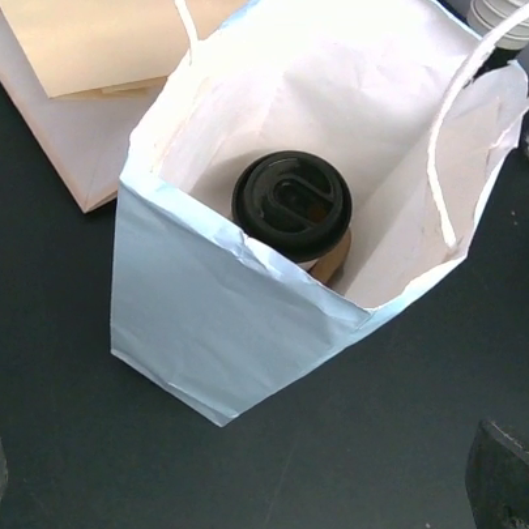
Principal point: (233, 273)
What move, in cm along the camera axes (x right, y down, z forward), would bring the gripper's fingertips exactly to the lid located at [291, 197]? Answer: (4.1, -8.8, 27.9)
